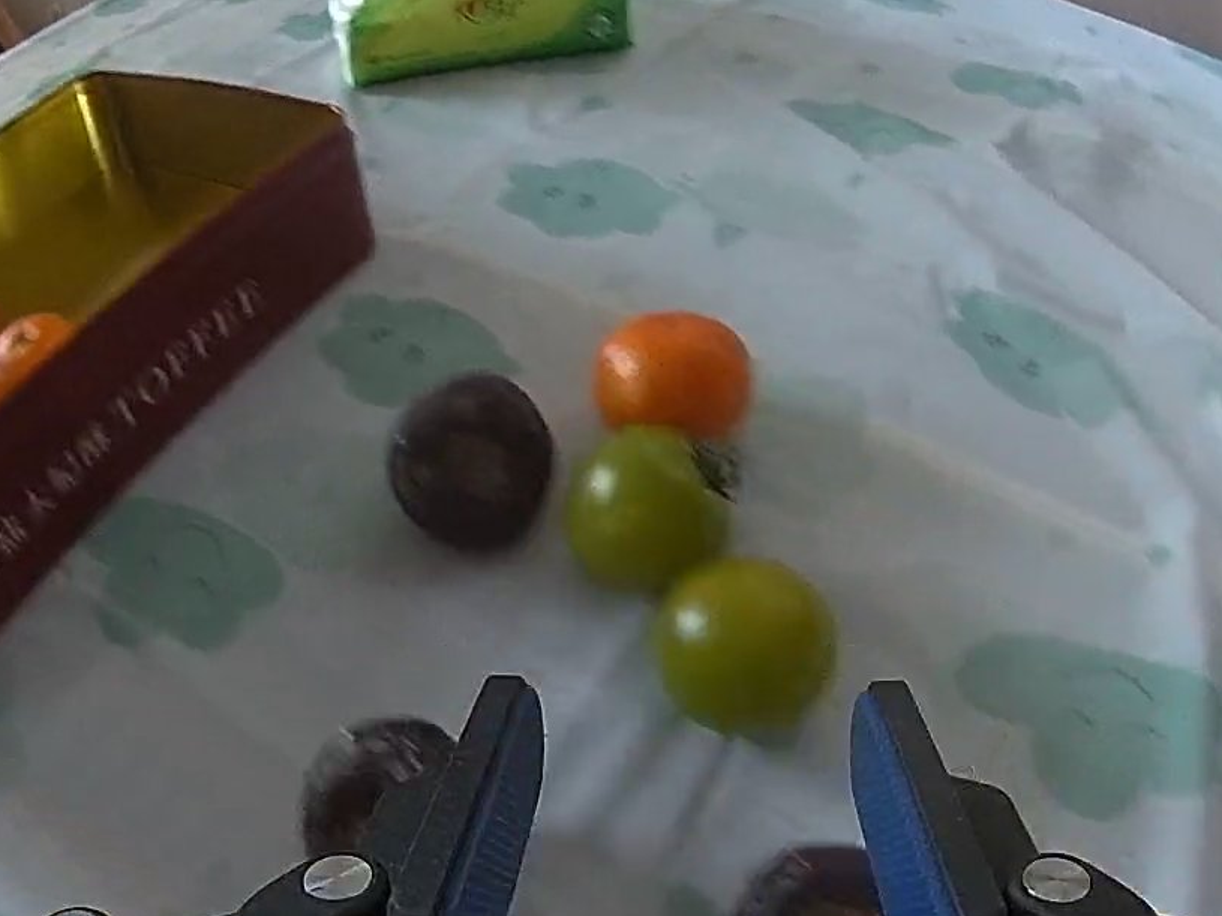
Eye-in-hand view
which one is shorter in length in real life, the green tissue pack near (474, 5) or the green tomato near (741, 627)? The green tomato.
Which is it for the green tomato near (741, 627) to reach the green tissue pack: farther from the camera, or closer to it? Farther.
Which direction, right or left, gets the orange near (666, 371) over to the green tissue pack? Left.
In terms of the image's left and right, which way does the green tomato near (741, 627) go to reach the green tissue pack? Left.
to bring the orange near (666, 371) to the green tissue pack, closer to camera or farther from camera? Farther.
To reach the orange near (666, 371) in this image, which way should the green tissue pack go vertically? Down.
